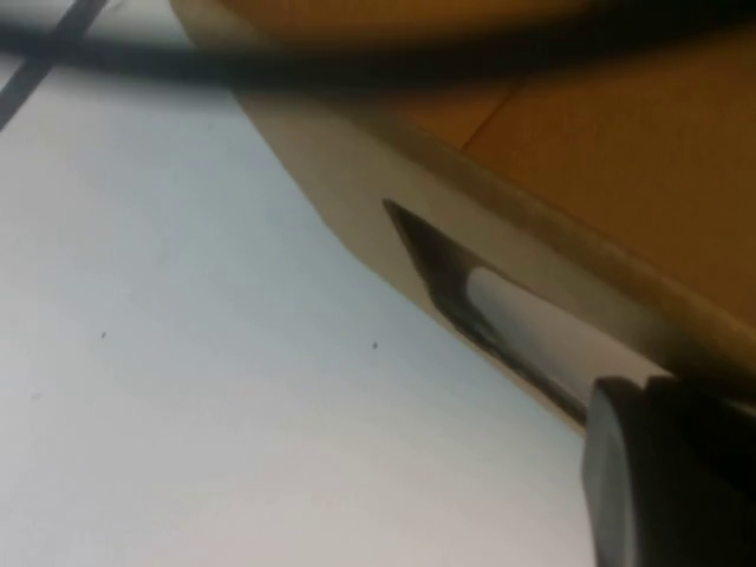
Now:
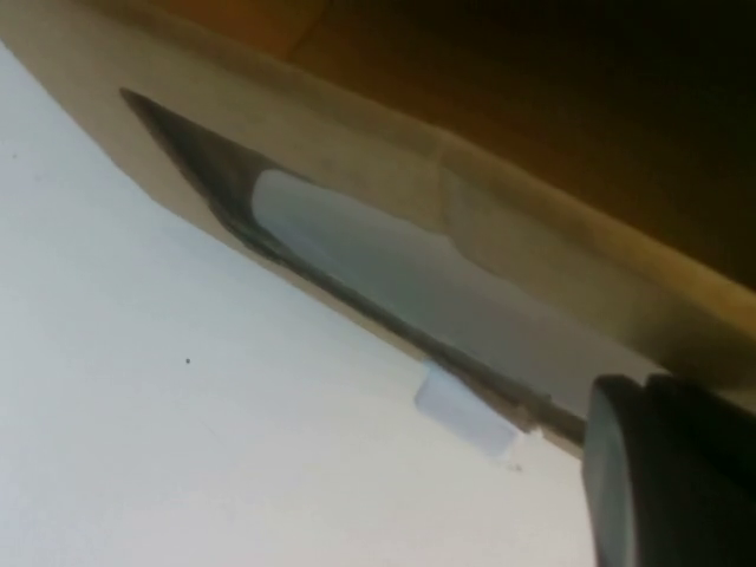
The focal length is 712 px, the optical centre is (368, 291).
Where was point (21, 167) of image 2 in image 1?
[211, 152]
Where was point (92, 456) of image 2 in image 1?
[265, 442]
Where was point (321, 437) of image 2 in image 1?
[509, 454]
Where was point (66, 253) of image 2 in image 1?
[251, 238]
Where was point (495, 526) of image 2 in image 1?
out of view
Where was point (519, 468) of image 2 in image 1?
hidden
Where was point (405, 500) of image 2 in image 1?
hidden
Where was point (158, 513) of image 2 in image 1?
[330, 509]
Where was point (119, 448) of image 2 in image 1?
[293, 437]
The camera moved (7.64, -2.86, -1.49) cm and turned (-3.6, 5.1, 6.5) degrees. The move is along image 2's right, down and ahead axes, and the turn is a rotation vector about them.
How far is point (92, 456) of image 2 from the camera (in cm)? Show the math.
In image 1: (265, 442)
Lens distortion: small
Corrected for the turn = (265, 442) rotated by (3.6, -5.1, -6.5) degrees = (216, 412)
Disparity in x = 216 - 92 = 124 px
Pixels from centre = 216 - 368 = -152 px
Depth = (focal length * move right - pixels from centre * move ahead) / disparity = (712 * 7.64 - (-152) * (-1.49)) / 124 = (5439.68 - 226.48) / 124 = 5213.2 / 124 = 42.0 cm
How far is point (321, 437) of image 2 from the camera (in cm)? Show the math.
In image 1: (509, 454)
Lens distortion: small
Corrected for the turn = (509, 454) rotated by (3.6, -5.1, -6.5) degrees = (457, 393)
Disparity in x = 457 - 321 = 136 px
Pixels from centre = 457 - 368 = 89 px
Depth = (focal length * move right - pixels from centre * move ahead) / disparity = (712 * 7.64 - 89 * (-1.49)) / 136 = (5439.68 - (-132.61)) / 136 = 5572.29 / 136 = 41.0 cm
